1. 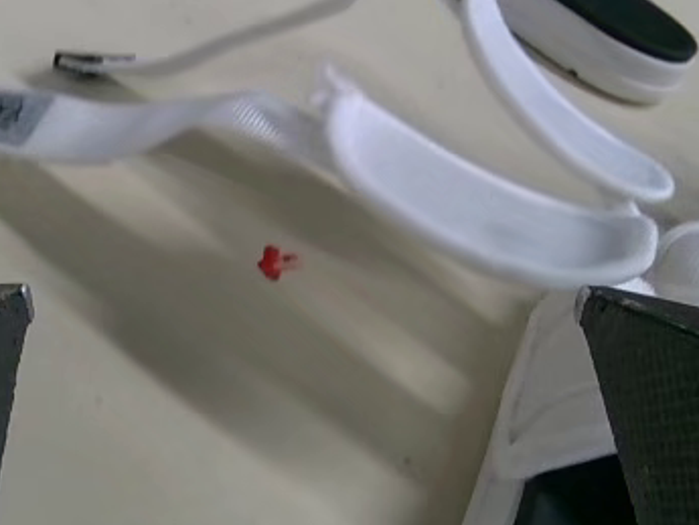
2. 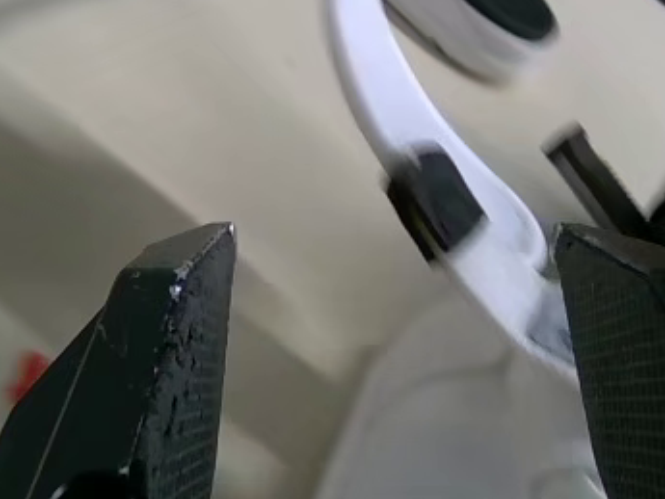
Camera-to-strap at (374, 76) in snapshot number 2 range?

5.1 inches

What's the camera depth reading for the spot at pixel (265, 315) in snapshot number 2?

6.9 inches

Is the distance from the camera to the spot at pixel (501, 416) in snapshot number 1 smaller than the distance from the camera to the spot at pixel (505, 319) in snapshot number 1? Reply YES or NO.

YES

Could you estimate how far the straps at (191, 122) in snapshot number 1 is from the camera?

6.8 inches

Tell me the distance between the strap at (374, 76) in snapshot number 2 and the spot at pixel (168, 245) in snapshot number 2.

2.1 inches

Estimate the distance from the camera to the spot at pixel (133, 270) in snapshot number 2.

3.1 inches

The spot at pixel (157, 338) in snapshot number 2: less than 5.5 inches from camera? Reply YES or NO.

YES

